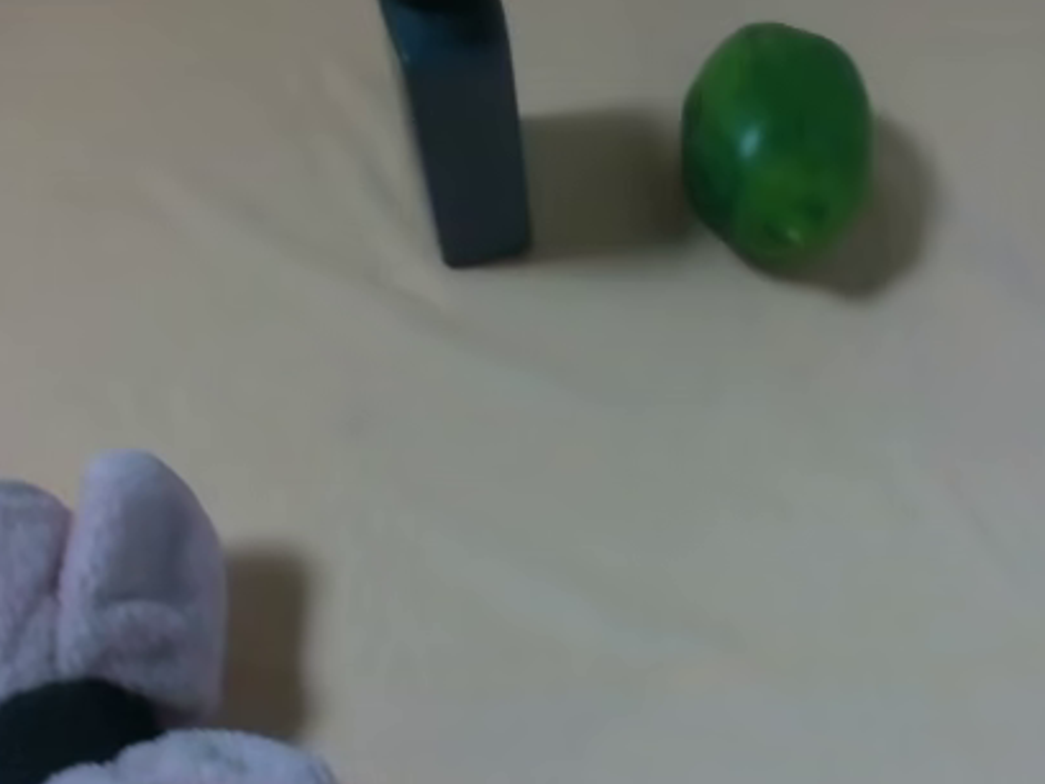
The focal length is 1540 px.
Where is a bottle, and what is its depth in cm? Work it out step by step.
Location: (449, 98)
Opposite edges: (407, 116), (514, 92)
Span in pixels = √((514 - 407)² + (116 - 92)²) = 110 px
True span ≈ 3.4 cm
Distance = focal length × true span / span in pixels = 1540 × 3.4 / 110 = 47.6 cm
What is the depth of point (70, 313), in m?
0.538
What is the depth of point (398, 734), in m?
0.468
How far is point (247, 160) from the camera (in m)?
0.564
